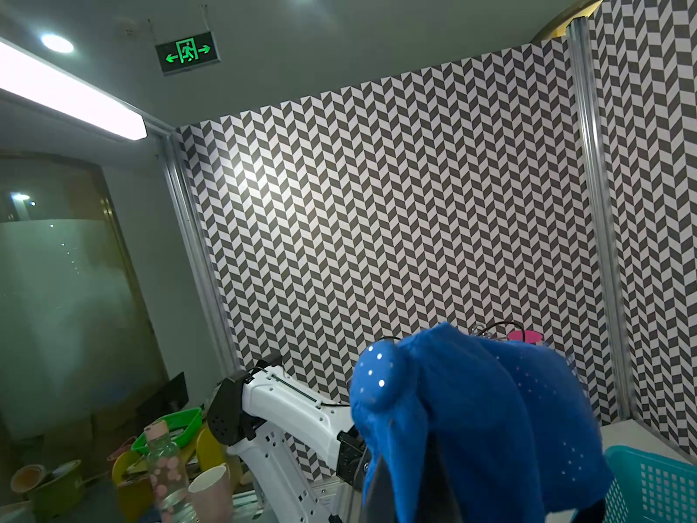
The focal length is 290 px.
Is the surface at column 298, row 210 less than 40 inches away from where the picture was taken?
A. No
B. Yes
B. Yes
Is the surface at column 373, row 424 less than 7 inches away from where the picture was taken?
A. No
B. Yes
B. Yes
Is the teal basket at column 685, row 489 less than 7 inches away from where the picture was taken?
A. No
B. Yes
A. No
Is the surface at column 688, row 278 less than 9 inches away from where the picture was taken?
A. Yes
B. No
B. No
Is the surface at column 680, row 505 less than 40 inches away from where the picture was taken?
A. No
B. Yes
B. Yes
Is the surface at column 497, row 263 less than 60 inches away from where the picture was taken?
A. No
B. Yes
B. Yes
